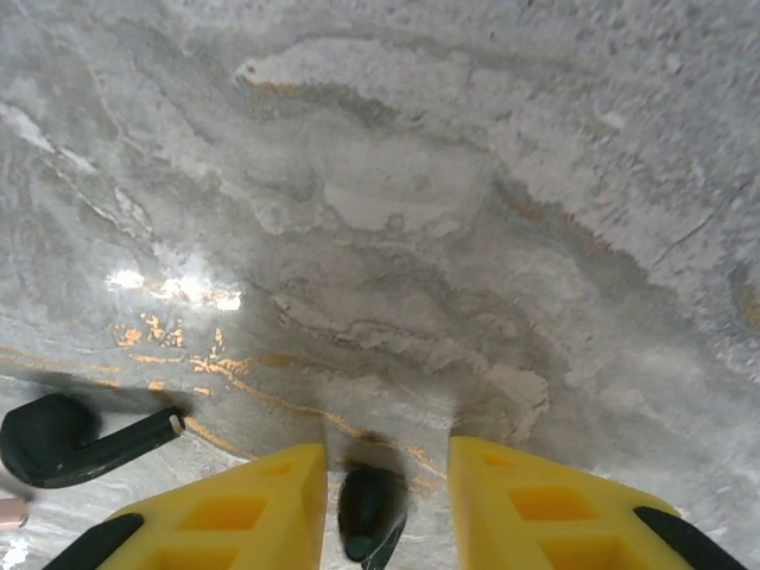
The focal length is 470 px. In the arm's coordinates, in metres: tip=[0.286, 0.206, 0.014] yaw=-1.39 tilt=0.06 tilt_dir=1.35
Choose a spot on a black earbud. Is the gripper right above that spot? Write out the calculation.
Black earbud: pixel (51, 450)
Where the gripper would land: (387, 460)
Offset right in the picture: about -0.060 m
Offset up in the picture: about 0.009 m
Picture right, in the arm's axes = (cos(yaw), sin(yaw)) = (cos(-1.39), sin(-1.39)) = (0.180, -0.984)
Picture up, in the arm's axes = (-sin(yaw), cos(yaw)) = (0.984, 0.180)
Move = offset right * picture right + offset up * picture up = -0.060 * (0.180, -0.984) + 0.009 * (0.984, 0.180) = (-0.002, 0.061) m
New position = tip + move = (0.286, 0.206) + (-0.002, 0.061) = (0.284, 0.267) m
Distance to move = sqrt((-0.002)^2 + 0.061^2) = 0.061 m
Lined up (within 0.02 m)? 0.061 >= 0.02, so no
